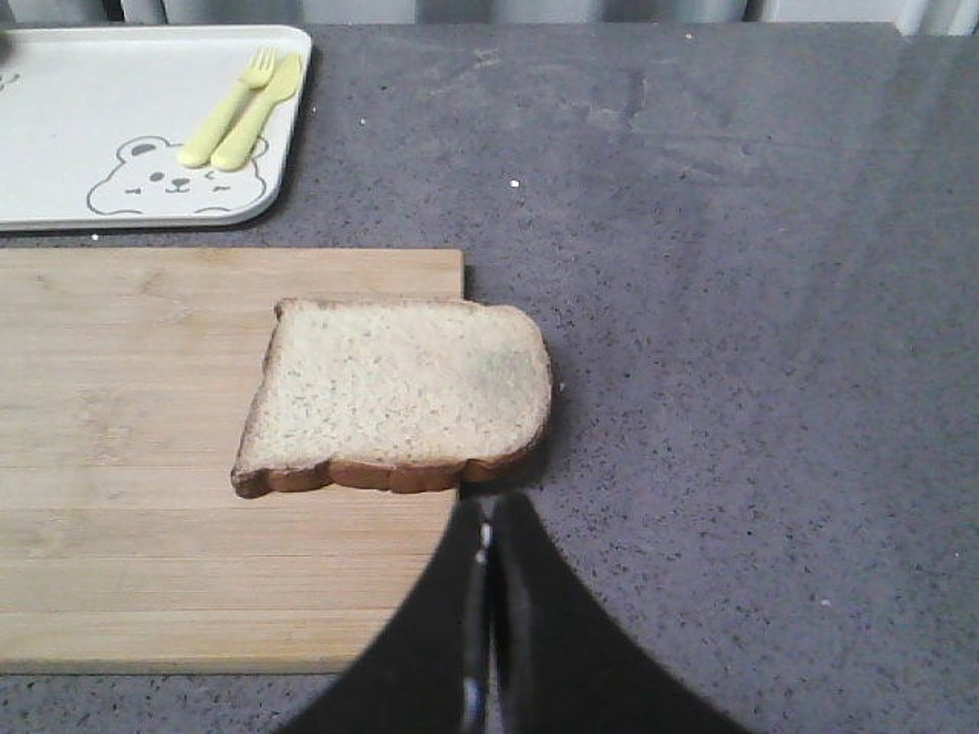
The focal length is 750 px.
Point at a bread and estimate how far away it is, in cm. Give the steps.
Position in the image: (400, 396)
Edges: (254, 398), (549, 398)
Size in pixels = 549 - 254 = 295 px
True size ≈ 13.5 cm
Depth = focal length * true size / size in pixels = 750 * 13.5 / 295 = 34.3 cm
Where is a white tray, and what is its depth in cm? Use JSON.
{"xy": [100, 103], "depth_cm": 57.7}
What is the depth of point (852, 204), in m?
0.499
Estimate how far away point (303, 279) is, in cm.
42.5
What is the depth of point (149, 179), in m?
0.511
